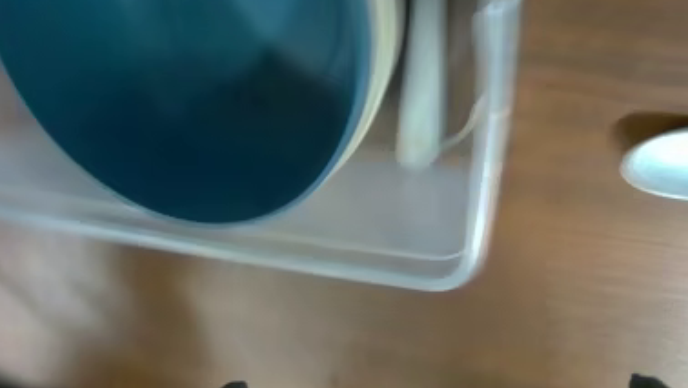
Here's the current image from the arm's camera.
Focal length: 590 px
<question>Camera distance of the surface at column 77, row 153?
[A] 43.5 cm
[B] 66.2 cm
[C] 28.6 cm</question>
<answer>C</answer>
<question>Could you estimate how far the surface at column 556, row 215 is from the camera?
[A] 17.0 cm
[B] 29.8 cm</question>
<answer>B</answer>
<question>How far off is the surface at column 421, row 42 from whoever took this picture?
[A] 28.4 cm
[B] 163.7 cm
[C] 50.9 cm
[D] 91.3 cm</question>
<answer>A</answer>
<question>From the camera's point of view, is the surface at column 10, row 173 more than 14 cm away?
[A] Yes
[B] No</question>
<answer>A</answer>
